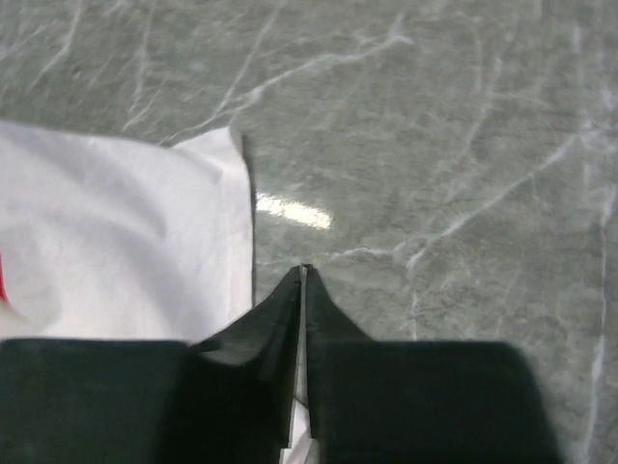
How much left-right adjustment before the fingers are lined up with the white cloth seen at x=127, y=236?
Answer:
It comes to 18.2 cm to the left.
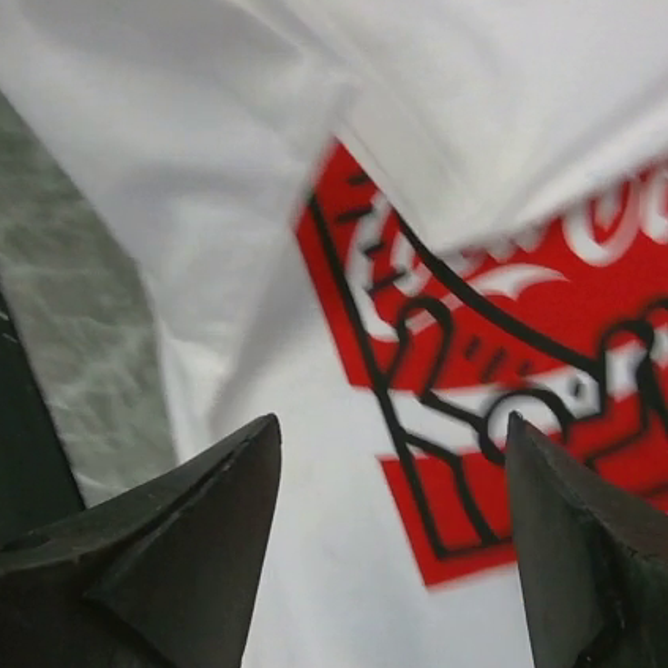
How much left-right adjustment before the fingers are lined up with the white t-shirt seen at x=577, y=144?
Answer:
It comes to 7.3 cm to the right.
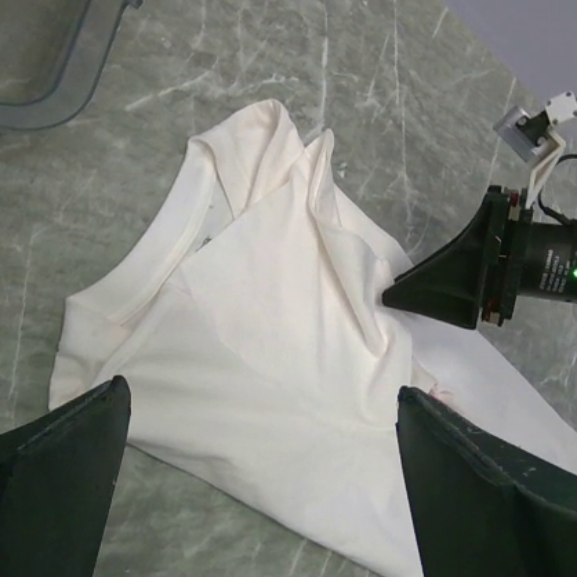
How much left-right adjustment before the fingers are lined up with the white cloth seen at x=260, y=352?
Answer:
It comes to 1.3 cm to the left.
